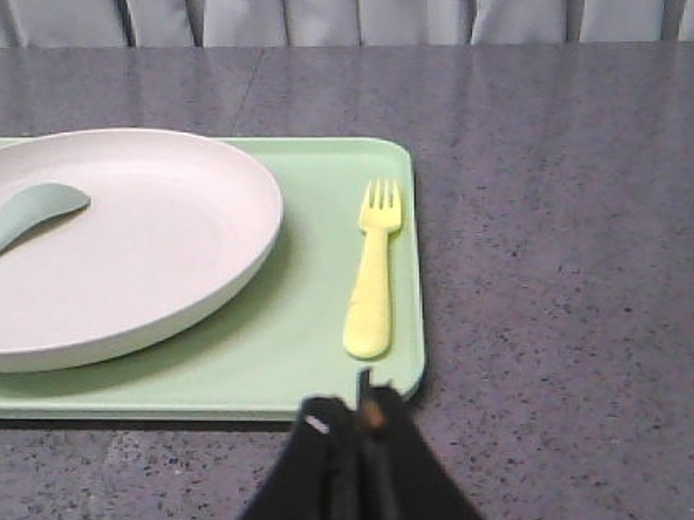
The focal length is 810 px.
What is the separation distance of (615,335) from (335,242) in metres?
0.160

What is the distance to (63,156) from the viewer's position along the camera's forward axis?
523mm

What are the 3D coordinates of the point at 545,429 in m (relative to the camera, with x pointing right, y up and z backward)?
(0.083, -0.071, -0.347)

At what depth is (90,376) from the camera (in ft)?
1.234

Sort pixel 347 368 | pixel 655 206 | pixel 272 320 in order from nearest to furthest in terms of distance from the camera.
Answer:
pixel 347 368
pixel 272 320
pixel 655 206

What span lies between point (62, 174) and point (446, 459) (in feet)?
1.045

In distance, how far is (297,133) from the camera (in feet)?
1.983

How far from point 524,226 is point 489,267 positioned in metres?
0.051

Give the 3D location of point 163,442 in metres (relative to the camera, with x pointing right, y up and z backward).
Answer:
(-0.077, -0.077, -0.345)

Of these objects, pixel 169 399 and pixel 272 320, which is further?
pixel 272 320

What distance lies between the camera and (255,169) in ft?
1.596

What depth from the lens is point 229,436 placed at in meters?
0.347

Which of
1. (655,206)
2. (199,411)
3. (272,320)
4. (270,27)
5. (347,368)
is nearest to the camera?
(199,411)

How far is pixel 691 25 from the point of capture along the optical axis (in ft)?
2.464

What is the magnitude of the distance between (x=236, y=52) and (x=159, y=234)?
342 mm

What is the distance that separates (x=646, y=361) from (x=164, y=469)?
22.0 centimetres

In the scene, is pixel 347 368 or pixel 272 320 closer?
pixel 347 368

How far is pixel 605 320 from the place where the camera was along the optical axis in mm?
407

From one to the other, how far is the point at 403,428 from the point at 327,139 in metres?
0.472

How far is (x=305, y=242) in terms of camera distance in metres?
0.469

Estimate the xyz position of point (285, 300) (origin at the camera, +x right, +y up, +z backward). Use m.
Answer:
(-0.032, -0.021, -0.424)

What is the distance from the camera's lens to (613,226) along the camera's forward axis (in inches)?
18.97
